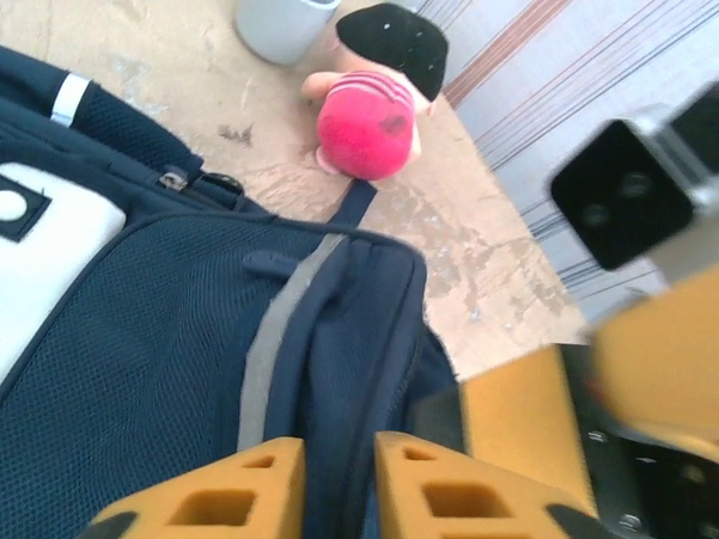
Query: To aim at the cup @ (279, 29), must I shift up or down in what my camera sees? Tell me briefly.
Result: The answer is up.
Query: For the next grasp on the cup @ (279, 29), shift left or shift right? Tell me briefly.
Result: Pretty sure it's left.
Query: What's the left-right separation from the fingertips to the bag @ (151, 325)? Tell me briefly.
Result: It's 7.7 centimetres to the left.
Query: how much further forward from the gripper tips to the cup @ (279, 29)
Tell me briefly.
Result: 39.0 centimetres more.
Query: Depth of the bag from the viewer? Tell me briefly.
Result: Roughly 19.4 centimetres from the viewpoint.
